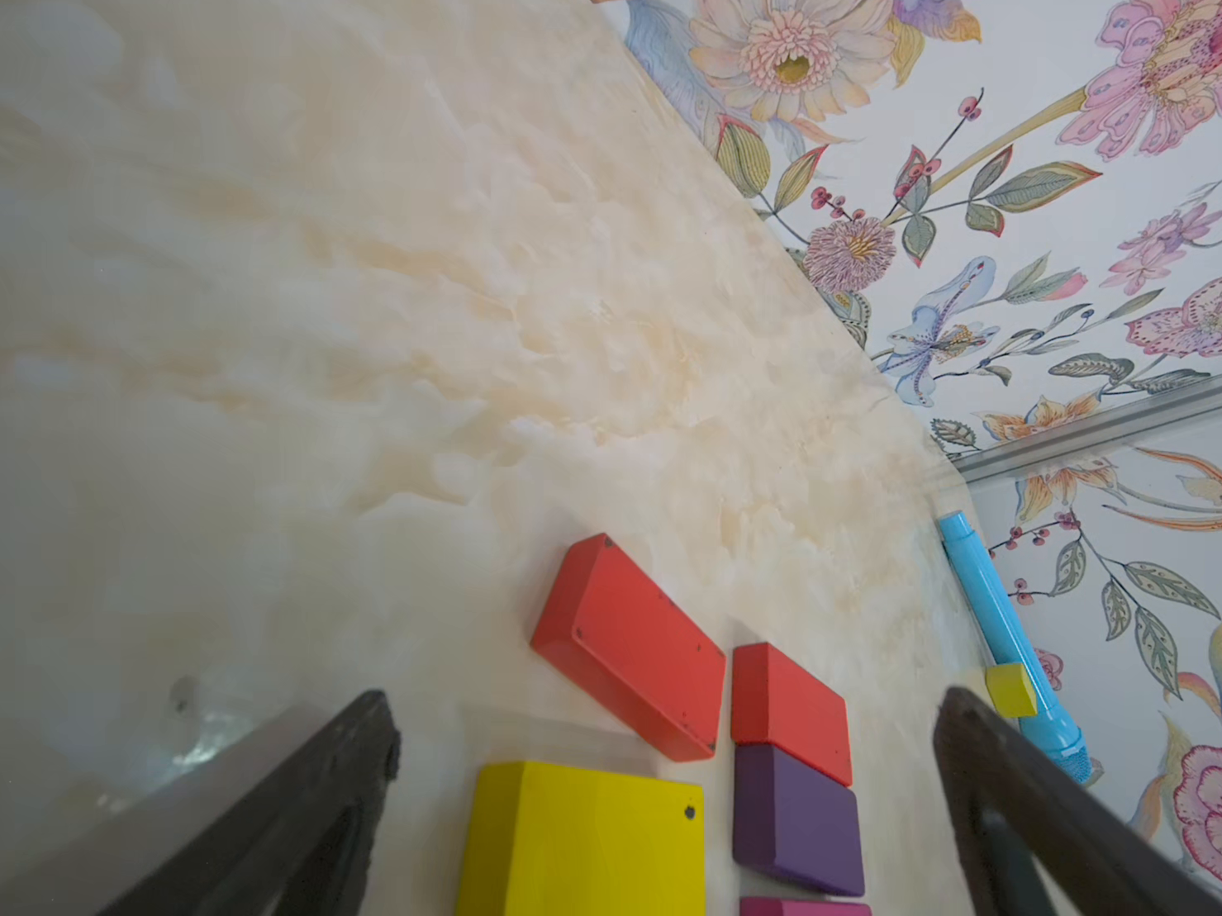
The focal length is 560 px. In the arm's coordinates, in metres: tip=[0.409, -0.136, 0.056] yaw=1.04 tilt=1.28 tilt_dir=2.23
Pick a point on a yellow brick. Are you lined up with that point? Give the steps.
Yellow brick: at (582, 838)
Where the gripper would land if it went straight down: (491, 746)
Error right in the picture ≈ 0.015 m
Error up in the picture ≈ -0.016 m
Picture right, in the arm's axes = (cos(yaw), sin(yaw)) = (cos(1.04), sin(1.04)) = (0.506, 0.862)
Picture up, in the arm's axes = (-sin(yaw), cos(yaw)) = (-0.862, 0.506)
Move = error right × picture right + error up × picture up = 0.015 × (0.506, 0.862) + (-0.016) × (-0.862, 0.506) = (0.021, 0.005) m
New position = tip + move = (0.409, -0.136) + (0.021, 0.005) = (0.430, -0.131) m
Distance to move = √(0.021² + 0.005²) = 0.022 m
Lined up (within 0.02 m)? 0.022 ≥ 0.02, so no
